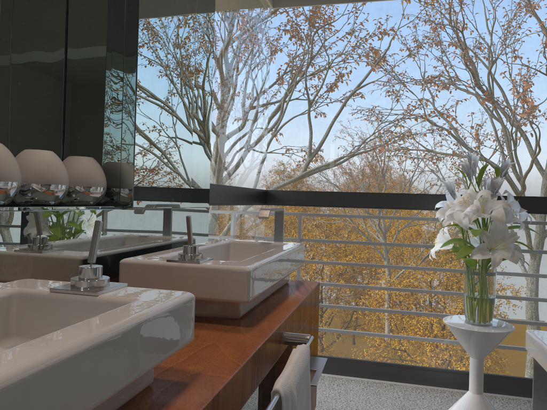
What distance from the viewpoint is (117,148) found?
135cm

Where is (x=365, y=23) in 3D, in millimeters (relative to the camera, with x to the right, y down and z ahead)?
(998, -1929, 5159)

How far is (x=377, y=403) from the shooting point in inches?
94.9

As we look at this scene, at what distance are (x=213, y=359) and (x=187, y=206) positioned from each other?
0.85m

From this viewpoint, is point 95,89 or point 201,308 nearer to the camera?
point 201,308

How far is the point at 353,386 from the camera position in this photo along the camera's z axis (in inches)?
104

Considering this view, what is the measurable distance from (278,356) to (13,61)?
100 cm

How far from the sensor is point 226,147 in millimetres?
4053

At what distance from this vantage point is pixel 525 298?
5168mm

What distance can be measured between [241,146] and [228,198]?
216 centimetres

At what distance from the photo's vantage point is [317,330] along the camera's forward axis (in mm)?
1801

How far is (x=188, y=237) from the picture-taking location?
3.95ft

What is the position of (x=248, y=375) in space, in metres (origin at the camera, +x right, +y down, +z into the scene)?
(-0.05, 0.34, 0.92)

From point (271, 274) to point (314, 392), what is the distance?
70cm

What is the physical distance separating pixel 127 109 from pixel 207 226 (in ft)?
2.32

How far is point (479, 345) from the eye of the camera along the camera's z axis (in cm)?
210

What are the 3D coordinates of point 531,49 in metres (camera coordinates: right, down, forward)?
(2.30, -1.35, 4.23)

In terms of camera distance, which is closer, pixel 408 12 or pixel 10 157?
pixel 10 157

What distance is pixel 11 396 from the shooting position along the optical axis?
1.38 feet

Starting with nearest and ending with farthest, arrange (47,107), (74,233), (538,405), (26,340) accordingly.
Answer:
(26,340) → (74,233) → (47,107) → (538,405)

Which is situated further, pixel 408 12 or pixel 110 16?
pixel 408 12

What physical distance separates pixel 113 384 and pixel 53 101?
1.02 m

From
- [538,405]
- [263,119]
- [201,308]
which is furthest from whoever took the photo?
[263,119]
